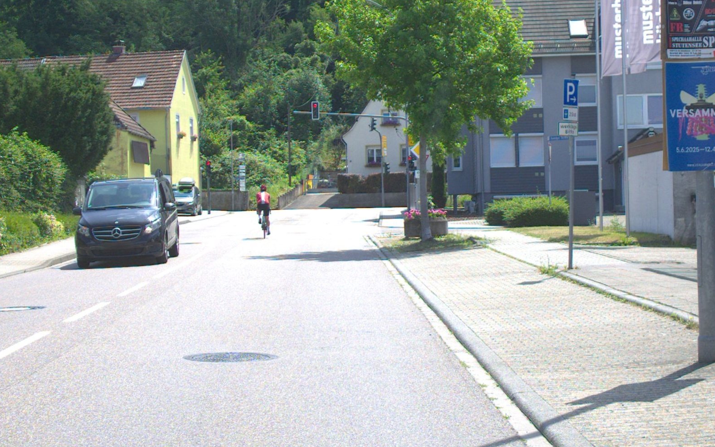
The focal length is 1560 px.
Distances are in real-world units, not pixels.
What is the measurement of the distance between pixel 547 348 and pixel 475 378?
2.15m

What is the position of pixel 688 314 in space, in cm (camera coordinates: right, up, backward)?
(340, -93, -1604)

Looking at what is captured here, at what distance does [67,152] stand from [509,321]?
1487 inches

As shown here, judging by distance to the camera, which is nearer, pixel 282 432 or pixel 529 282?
pixel 282 432

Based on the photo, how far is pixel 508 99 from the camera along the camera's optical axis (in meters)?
38.2

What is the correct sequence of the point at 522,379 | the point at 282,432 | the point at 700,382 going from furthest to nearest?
the point at 522,379 → the point at 700,382 → the point at 282,432

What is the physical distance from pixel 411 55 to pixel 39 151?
1570cm

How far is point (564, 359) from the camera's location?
13.7m

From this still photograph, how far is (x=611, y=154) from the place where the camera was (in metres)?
70.5

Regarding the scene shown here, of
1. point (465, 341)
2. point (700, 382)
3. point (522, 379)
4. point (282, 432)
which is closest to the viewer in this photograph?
point (282, 432)

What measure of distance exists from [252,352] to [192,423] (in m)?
4.21

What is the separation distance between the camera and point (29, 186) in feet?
151

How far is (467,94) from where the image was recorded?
1469 inches

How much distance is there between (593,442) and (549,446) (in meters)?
0.30

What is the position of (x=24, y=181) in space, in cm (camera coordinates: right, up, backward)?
(-976, 123, -4541)

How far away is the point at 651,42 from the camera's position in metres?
35.7

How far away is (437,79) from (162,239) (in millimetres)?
7885

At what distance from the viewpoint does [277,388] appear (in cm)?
1180

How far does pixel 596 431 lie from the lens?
31.7 feet

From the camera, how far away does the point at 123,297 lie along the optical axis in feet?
70.5

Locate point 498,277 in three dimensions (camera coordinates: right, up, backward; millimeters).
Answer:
(2246, -859, -24878)

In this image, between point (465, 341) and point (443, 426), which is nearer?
point (443, 426)

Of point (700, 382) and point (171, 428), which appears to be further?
point (700, 382)
